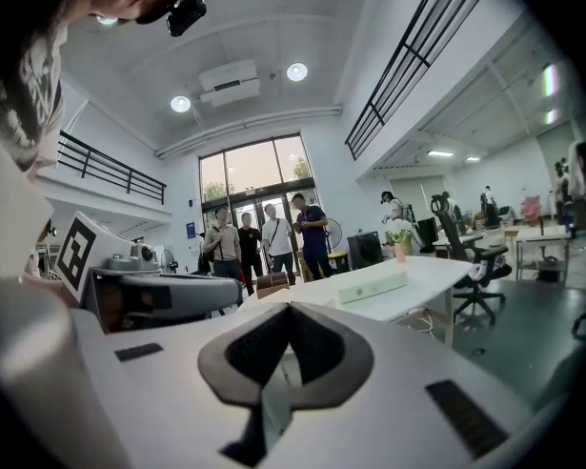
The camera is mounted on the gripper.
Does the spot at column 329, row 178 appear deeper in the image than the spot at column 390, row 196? yes
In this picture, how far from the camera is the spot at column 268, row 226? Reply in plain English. Looks like 2.5 m.
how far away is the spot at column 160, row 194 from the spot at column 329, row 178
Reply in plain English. Looks like 5.1 m.
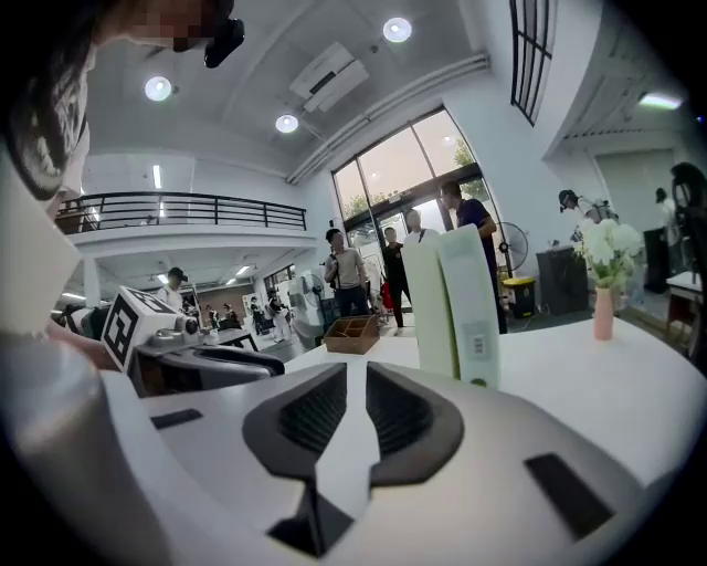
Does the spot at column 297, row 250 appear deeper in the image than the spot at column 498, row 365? yes
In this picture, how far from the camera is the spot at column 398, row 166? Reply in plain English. Looks like 3.4 m.
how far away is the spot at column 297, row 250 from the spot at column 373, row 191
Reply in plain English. Looks like 3.0 m.
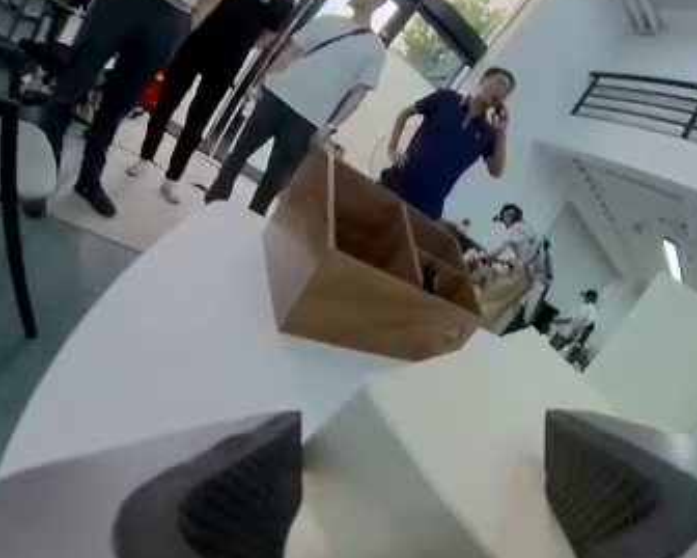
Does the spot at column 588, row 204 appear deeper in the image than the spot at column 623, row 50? yes
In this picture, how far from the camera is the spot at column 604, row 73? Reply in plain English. Looks like 2.6 m.
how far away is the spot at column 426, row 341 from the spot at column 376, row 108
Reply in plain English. Looks like 3.3 m.
